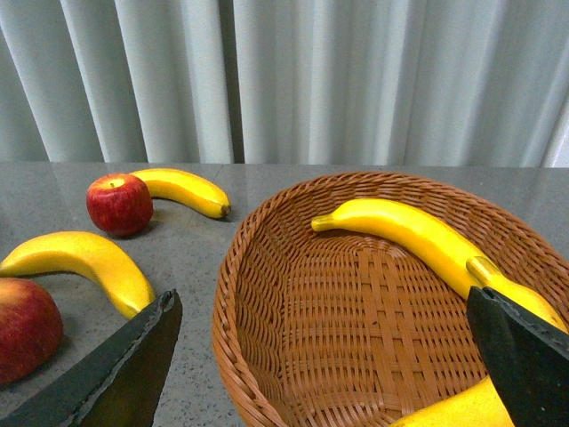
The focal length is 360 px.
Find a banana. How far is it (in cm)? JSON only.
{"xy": [85, 253], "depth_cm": 32.6}
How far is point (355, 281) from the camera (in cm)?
32.4
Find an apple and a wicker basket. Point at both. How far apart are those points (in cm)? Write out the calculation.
Apple: pixel (30, 318), depth: about 24.3 cm
Wicker basket: pixel (339, 331), depth: about 27.4 cm
Offset in the image plane: about 21.9 cm
Depth offset = 27.4 - 24.3 = 3.1 cm
Straight-line distance = sqrt(offset in the image plane^2 + depth offset^2) = sqrt(21.9^2 + 3.1^2) = 22.1 cm
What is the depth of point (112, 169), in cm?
60.2
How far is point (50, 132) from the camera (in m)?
0.611
